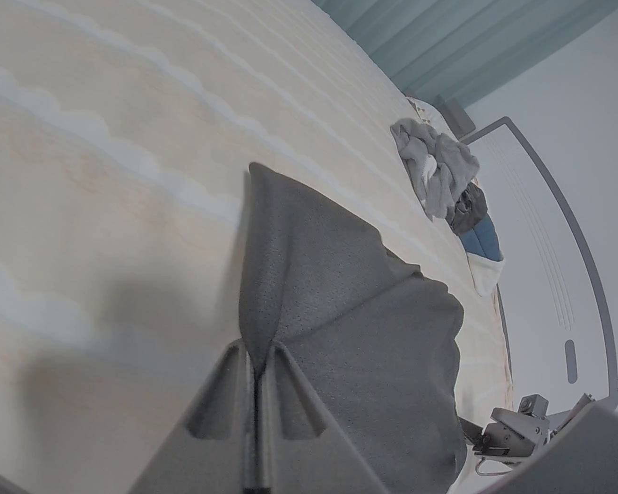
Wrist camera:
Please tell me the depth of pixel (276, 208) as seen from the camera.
About 13 cm.
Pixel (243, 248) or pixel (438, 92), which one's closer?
Pixel (243, 248) sits closer.
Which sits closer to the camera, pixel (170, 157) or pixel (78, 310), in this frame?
Pixel (78, 310), I think.
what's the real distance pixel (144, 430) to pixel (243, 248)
Just about 9 cm.
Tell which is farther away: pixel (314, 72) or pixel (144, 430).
Pixel (314, 72), by depth.
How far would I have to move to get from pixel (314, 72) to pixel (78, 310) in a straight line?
approx 37 cm
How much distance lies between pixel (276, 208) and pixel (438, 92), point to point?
I'd say 185 cm.
